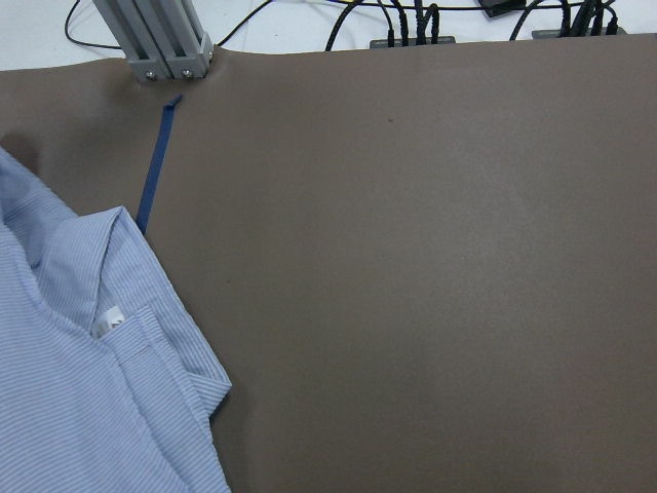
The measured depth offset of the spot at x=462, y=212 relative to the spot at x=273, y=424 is 5 cm.
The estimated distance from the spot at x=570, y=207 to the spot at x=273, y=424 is 24 cm.
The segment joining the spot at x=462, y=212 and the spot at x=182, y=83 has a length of 26 cm.
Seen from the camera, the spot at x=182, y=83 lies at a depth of 41 cm.
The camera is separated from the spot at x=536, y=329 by 29 cm.
